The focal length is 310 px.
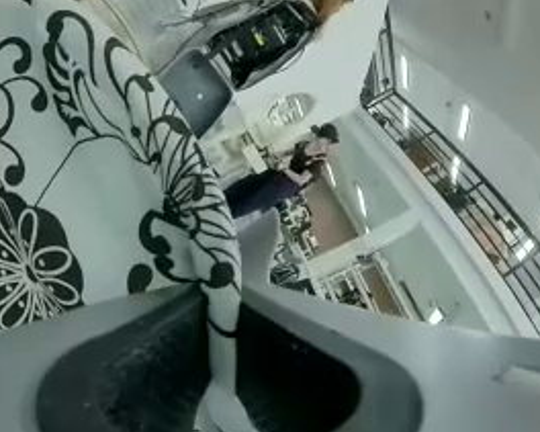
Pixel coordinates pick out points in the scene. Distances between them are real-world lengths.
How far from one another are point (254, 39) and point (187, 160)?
1067 millimetres

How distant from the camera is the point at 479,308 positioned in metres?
3.62

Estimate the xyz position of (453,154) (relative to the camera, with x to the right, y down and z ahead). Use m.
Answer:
(3.059, -0.878, 4.865)

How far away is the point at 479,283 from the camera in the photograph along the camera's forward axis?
12.300 ft

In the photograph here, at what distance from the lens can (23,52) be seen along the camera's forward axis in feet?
0.30

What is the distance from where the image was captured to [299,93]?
307.8 cm

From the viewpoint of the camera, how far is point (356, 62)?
3.04m

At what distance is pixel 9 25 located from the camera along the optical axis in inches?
3.37

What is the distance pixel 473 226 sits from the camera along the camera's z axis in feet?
14.32

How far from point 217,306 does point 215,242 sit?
2.0 cm

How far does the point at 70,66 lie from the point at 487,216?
17.789 ft

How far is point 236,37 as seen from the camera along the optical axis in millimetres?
966

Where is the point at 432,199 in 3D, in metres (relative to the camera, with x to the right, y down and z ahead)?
(2.312, -0.155, 4.330)

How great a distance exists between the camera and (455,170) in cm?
476.9

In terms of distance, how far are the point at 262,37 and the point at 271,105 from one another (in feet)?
7.03

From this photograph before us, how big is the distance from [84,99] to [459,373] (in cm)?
13.6

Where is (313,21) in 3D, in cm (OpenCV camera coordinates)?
(18.6, -69.5, 99.1)

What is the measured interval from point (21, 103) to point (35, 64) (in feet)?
0.06
